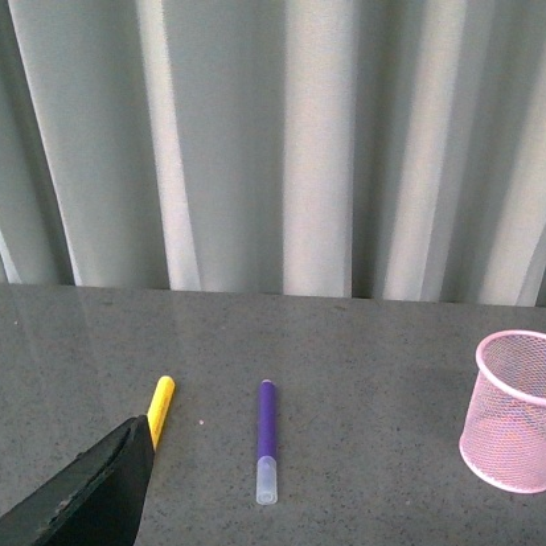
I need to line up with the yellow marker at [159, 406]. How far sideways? That's 14.1 centimeters left.
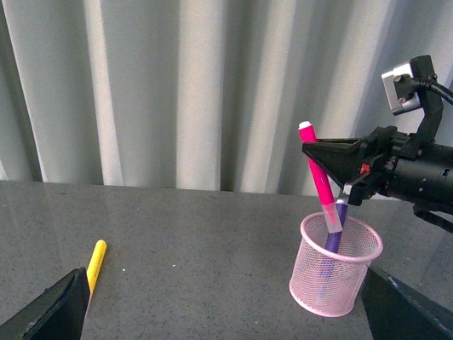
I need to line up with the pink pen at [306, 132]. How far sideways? That's 10.4 centimeters right.
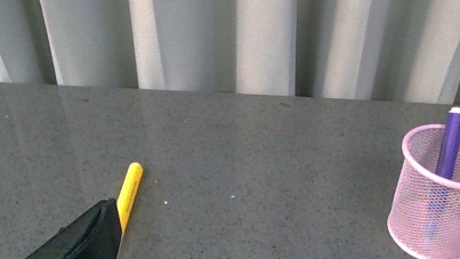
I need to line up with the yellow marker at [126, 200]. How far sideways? That's 13.7 centimeters left.
